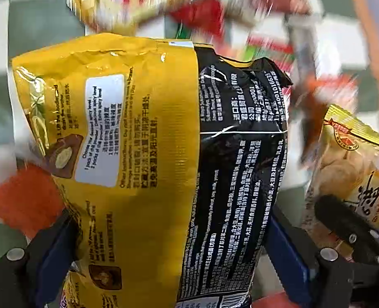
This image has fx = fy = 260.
1. Give the depth of the yellow-black noodle packet located at (152, 174) relative to the camera. (in inches)
approx. 3.4 inches
2. Straight-line distance, point (133, 238) to the yellow-black noodle packet located at (152, 174) (inches)?
approx. 1.1 inches
3. Given point (70, 87) and point (229, 288), return the one farther from the camera.
point (229, 288)
4. How far does the camera sit from point (66, 255) (inches)?
approx. 3.5 inches
5. Has point (178, 163) got more than 2.7 inches of space between it and the camera?
yes
6. What's the range from the camera to point (141, 255) (inches)?
approx. 3.7 inches
7. How far into the scene is point (65, 67), counting from the camera (inches)?
approx. 3.1 inches
